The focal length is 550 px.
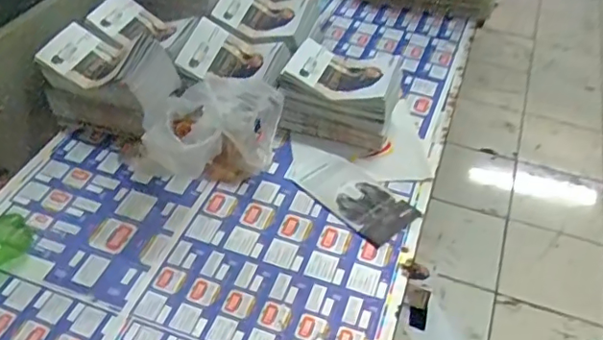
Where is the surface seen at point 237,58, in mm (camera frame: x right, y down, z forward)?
(-115, -202, 995)

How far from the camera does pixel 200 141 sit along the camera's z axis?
72.7cm

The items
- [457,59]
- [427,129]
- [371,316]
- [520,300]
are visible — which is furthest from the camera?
[520,300]

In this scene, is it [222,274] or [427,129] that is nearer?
[222,274]

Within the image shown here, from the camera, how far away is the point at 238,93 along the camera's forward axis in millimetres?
824

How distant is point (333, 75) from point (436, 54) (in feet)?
1.174

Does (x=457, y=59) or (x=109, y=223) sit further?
(x=457, y=59)

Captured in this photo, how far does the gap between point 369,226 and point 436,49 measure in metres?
0.556

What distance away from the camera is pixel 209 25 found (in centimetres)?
95.7

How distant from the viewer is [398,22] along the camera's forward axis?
1.279 metres

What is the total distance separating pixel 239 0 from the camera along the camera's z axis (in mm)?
1087

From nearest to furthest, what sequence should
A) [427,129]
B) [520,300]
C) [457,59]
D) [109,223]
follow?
1. [109,223]
2. [427,129]
3. [457,59]
4. [520,300]

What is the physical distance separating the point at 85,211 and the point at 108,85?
20.3 cm

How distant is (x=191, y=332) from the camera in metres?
0.667

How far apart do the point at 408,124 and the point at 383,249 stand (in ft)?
1.095

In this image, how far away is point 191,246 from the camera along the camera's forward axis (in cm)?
77.0

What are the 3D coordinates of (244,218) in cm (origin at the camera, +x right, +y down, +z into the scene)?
(-8.4, 7.1, 81.2)

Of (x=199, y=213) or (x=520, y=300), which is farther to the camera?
(x=520, y=300)

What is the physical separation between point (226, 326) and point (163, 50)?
0.479 meters

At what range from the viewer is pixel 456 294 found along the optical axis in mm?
1573

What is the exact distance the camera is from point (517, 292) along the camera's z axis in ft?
5.183

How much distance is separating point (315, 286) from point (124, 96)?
0.425m

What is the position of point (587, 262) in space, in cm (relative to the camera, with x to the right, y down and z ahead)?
(85.2, 27.7, 164.8)
